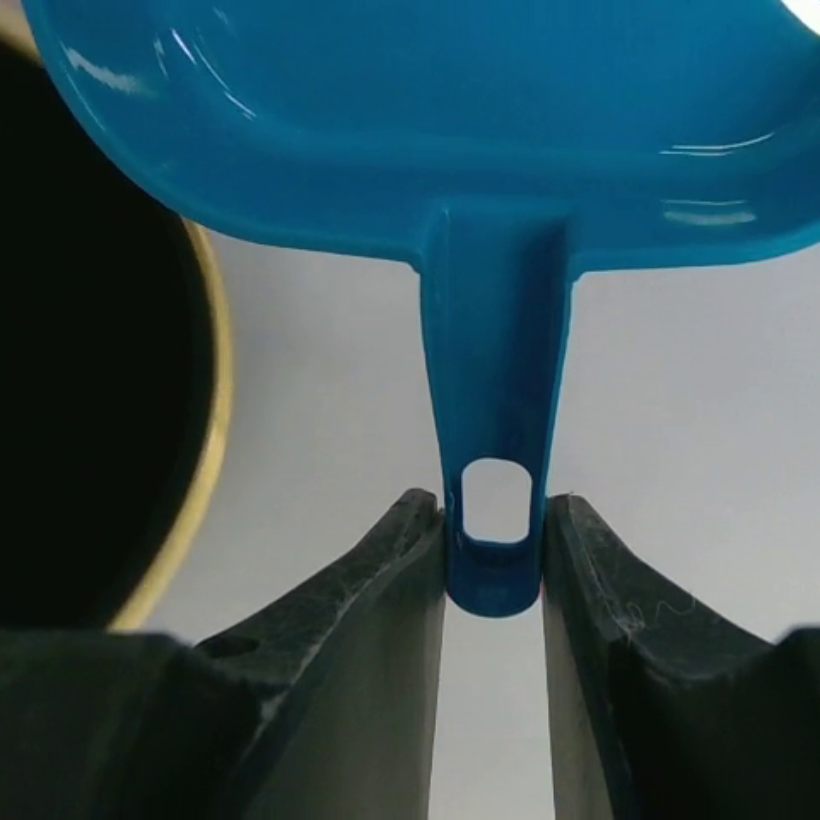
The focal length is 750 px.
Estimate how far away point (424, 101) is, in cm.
10.9
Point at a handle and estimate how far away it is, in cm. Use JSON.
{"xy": [494, 263], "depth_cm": 10.6}
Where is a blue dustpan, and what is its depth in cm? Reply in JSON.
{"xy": [515, 144], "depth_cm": 11.2}
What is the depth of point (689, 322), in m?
0.311
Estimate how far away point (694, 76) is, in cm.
10.7
